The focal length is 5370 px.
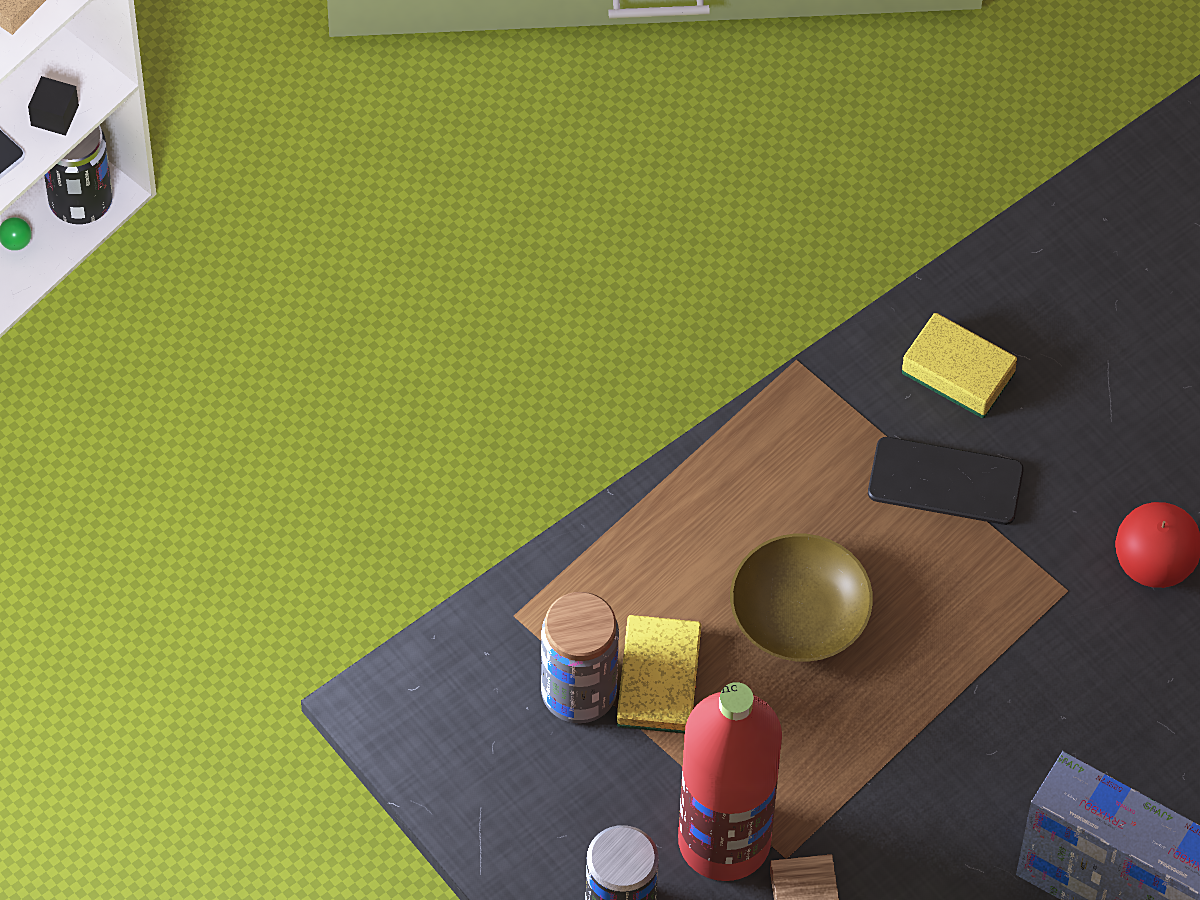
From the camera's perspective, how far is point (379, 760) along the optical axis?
5.09 meters

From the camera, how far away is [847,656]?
202.75 inches

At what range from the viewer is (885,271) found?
20.950ft

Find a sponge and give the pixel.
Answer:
[658,673]

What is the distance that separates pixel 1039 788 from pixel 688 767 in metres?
0.32

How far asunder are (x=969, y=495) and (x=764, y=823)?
45.2cm

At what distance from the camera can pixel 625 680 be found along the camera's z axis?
5.11 meters

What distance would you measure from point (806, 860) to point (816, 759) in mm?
118

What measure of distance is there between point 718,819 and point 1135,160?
912 millimetres

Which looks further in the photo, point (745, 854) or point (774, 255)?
point (774, 255)

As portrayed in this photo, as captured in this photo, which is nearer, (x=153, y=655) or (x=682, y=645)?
(x=682, y=645)

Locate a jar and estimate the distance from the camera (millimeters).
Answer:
(579, 657), 4985 millimeters

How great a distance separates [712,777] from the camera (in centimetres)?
484.2

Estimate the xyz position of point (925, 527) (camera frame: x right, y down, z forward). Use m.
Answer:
(0.316, 0.075, 5.216)

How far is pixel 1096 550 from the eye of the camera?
5208 millimetres

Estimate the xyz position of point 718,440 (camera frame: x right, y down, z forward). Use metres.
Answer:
(0.116, -0.009, 5.258)

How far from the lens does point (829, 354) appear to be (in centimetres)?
530.5

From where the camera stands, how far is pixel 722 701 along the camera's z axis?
15.691 ft

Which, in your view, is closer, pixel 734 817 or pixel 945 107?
pixel 734 817
